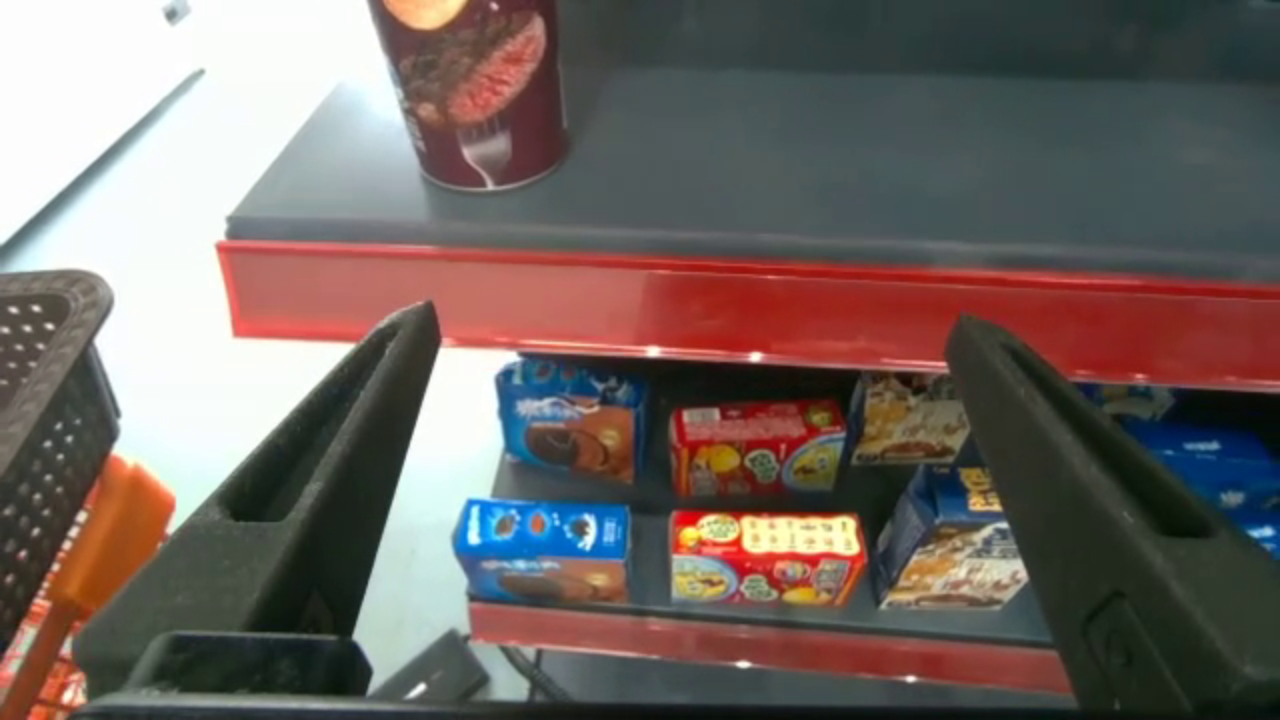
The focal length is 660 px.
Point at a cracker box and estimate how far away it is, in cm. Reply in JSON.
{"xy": [749, 557], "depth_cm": 49.6}
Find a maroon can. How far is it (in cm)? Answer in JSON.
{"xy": [469, 49], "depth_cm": 22.0}
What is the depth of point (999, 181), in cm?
25.8
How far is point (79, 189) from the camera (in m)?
1.913
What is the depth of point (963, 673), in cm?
54.6
